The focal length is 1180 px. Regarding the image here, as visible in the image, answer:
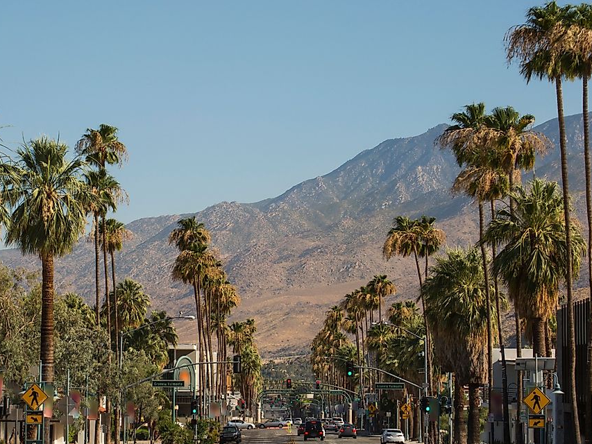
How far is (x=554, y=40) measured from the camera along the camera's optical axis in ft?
155

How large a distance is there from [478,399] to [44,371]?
29.2m

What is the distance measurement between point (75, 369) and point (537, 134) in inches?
1303

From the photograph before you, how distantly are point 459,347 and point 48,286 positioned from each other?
2516 cm

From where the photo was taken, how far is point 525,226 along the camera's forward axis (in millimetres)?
52895

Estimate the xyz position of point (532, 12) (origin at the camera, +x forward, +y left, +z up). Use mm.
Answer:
(49468, -9905, 8761)

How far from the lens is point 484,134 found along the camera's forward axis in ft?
186

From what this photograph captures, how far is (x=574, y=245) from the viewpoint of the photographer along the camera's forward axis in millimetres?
52202

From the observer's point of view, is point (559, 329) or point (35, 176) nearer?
point (35, 176)

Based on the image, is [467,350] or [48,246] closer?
[48,246]

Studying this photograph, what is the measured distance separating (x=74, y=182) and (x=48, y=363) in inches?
332

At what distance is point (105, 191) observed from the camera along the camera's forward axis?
227ft

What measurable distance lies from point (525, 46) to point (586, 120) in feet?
16.6

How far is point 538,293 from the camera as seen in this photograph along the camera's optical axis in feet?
171

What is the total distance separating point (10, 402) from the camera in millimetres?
71996

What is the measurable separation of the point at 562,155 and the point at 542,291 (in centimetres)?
651

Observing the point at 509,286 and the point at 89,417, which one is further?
the point at 89,417

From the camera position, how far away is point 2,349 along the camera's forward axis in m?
75.4

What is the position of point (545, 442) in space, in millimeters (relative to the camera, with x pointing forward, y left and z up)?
(46793, -9791, -8686)

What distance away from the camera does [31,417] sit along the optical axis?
4926cm

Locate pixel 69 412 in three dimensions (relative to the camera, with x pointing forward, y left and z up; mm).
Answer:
(65213, 12509, -10531)
